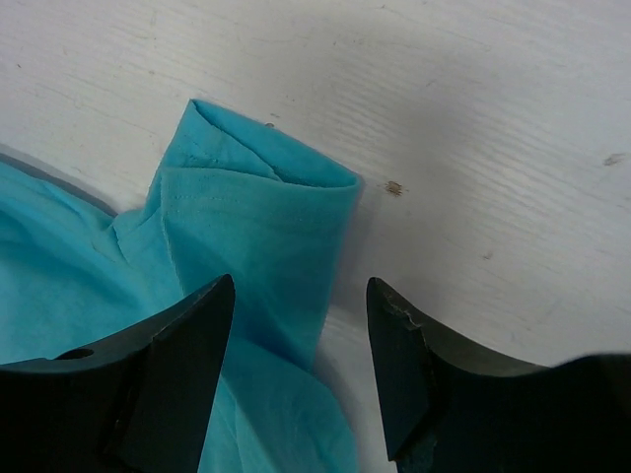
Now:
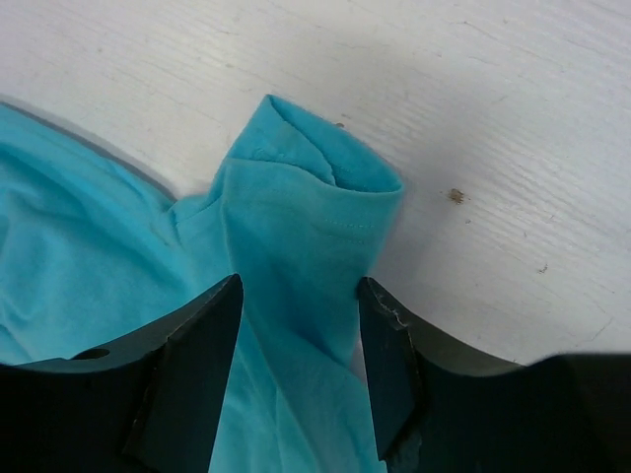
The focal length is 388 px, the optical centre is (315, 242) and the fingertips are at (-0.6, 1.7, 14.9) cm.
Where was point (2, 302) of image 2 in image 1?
out of view
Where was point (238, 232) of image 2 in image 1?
[181, 242]
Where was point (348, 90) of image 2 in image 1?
[274, 88]
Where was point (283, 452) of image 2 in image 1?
[244, 463]
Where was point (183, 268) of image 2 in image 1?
[133, 284]
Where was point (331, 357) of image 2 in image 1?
[289, 361]
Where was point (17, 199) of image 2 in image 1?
out of view
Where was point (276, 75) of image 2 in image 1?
[199, 78]
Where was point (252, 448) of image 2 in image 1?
[216, 459]
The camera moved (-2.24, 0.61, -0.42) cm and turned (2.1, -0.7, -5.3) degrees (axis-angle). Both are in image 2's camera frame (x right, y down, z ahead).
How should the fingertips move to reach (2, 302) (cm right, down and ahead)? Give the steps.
Match in image 1: out of view, so can't triangulate
Estimated depth ≈ 18.5 cm
Right of the camera ≈ -15.2 cm
Down from the camera ≈ 2.9 cm
Offset = (right, down, depth) − fingertips = (-15.2, 2.9, 18.5) − (-0.6, 1.7, 14.9) = (-14.6, 1.2, 3.6) cm
Would the fingertips close on that exact spot? no
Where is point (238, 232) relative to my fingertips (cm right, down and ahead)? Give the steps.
Match in image 1: (181, 242)
Lens distortion: small
With the camera's turn undone = (181, 242) rotated by (-2.1, 0.7, 5.3) degrees = (186, 244)
Disparity in x = 186 − 238 = -52 px
Pixels from centre = 186 − 315 = -129 px
Depth = (focal length × move right − pixels from centre × move ahead) / disparity = (388 × (-2.24) − (-129) × (-0.42)) / (-52) = (-869.12 − 54.18) / (-52) = -923.3 / (-52) = 17.8 cm
Right of the camera = (x − centre x) × depth / focal length = (238 − 315) × 17.8 / 388 = -3.5 cm
Down from the camera = (y − centre y) × depth / focal length = (232 − 242) × 17.8 / 388 = -0.5 cm
Offset = (right, down, depth) − fingertips = (-3.5, -0.5, 17.8) − (-0.6, 1.7, 14.9) = (-2.9, -2.2, 2.9) cm
Would the fingertips close on that exact spot? no
